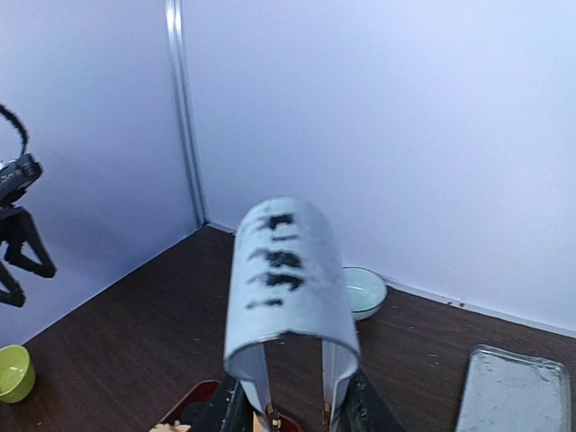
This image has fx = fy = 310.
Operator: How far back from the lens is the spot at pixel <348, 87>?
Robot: 488 mm
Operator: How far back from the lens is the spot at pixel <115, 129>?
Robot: 579 mm
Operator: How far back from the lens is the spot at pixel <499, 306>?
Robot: 479 mm
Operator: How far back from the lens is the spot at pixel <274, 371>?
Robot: 414 mm
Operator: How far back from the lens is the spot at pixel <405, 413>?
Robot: 331 mm
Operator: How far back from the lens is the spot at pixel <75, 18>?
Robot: 413 mm
